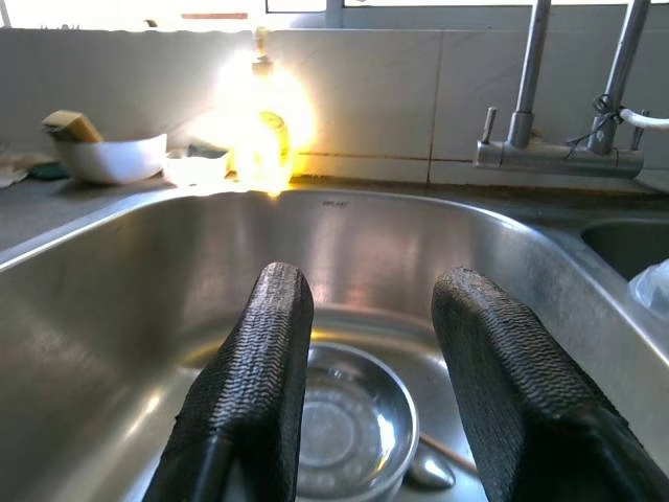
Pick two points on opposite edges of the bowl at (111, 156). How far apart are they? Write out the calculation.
Actual size: about 5.3 cm
Opposite edges: (110, 142), (113, 183)
Apparent size = sqrt((113 - 110)^2 + (183 - 142)^2) = 41 px
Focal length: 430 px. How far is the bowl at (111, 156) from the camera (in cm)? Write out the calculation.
Distance from the camera = focal length * actual size / apparent size = 430 * 5.3 / 41 = 55.6 cm
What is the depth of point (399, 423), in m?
0.366
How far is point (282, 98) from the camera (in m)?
0.538
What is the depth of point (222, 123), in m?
0.594
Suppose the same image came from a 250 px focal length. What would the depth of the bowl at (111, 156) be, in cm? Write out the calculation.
Distance from the camera = focal length * actual size / apparent size = 250 * 5.3 / 41 = 32.3 cm
